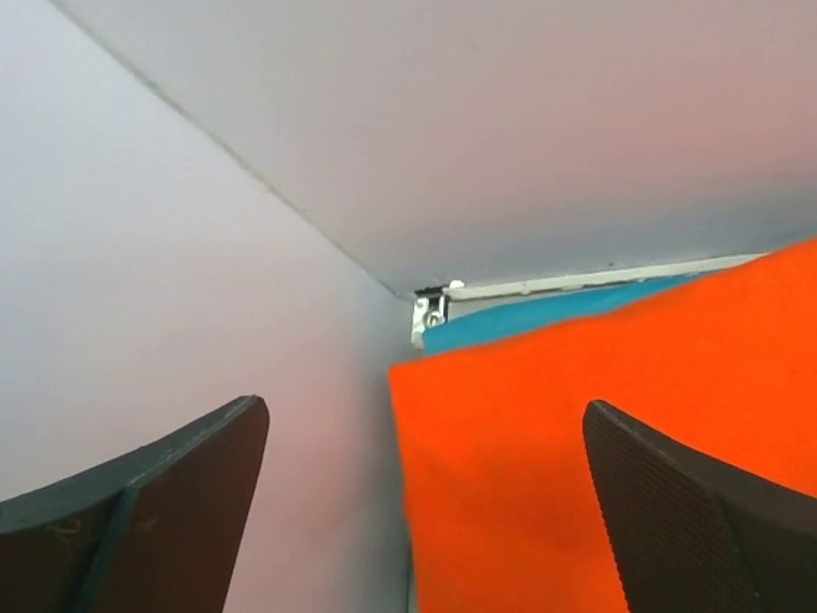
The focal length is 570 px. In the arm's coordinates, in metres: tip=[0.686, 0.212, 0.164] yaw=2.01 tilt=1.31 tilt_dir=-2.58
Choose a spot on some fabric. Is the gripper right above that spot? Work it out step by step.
Fabric: pixel (511, 320)
Where the gripper would land: (534, 484)
Offset right in the image ≈ -0.009 m
Offset up in the image ≈ 0.088 m
Image right, in the arm's axes = (cos(yaw), sin(yaw)) = (cos(2.01), sin(2.01)) = (-0.425, 0.905)
Image up, in the arm's axes = (-sin(yaw), cos(yaw)) = (-0.905, -0.425)
Move = offset right × image right + offset up × image up = -0.009 × (-0.425, 0.905) + 0.088 × (-0.905, -0.425) = (-0.076, -0.046) m
Target = tip + move = (0.686, 0.212) + (-0.076, -0.046) = (0.610, 0.166) m
Length of the move = √((-0.076)² + (-0.046)²) = 0.089 m
Lined up (within 0.02 m)? 0.089 ≥ 0.02, so no
